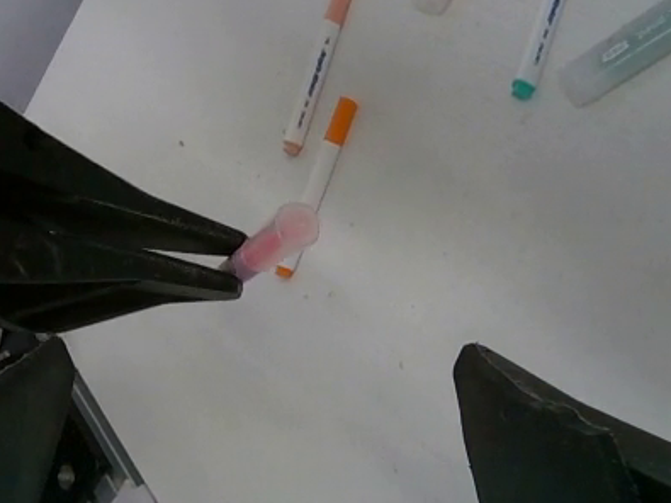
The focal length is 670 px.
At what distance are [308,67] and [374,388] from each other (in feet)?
0.74

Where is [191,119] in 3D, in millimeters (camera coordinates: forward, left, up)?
(531, 116, 105)

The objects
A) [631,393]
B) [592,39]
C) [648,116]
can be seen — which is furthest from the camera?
[592,39]

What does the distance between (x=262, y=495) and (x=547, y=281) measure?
0.22 meters

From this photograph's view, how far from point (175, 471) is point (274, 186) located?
21.4 centimetres

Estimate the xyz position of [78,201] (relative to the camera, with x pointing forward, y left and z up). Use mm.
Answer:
(201, 79, 15)

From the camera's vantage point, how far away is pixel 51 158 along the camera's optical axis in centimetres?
19.5

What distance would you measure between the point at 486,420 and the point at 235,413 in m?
0.34

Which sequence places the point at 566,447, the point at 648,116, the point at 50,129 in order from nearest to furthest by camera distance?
the point at 566,447
the point at 648,116
the point at 50,129

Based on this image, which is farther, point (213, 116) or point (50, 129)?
point (50, 129)

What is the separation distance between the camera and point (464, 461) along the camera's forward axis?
1.144 ft

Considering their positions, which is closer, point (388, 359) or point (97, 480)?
point (388, 359)

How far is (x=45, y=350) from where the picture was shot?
0.436 ft

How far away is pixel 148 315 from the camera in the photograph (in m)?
0.51

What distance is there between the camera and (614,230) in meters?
0.33

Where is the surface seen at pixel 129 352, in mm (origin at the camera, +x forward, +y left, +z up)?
(516, 163, -80)

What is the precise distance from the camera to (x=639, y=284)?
0.32 meters

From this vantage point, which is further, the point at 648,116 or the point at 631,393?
the point at 648,116

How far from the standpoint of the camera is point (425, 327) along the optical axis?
0.38m

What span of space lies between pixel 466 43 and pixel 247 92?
17.4 centimetres

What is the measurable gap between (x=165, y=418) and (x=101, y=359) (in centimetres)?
9.5

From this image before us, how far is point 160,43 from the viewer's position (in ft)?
1.89

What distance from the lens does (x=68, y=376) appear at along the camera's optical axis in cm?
14.7
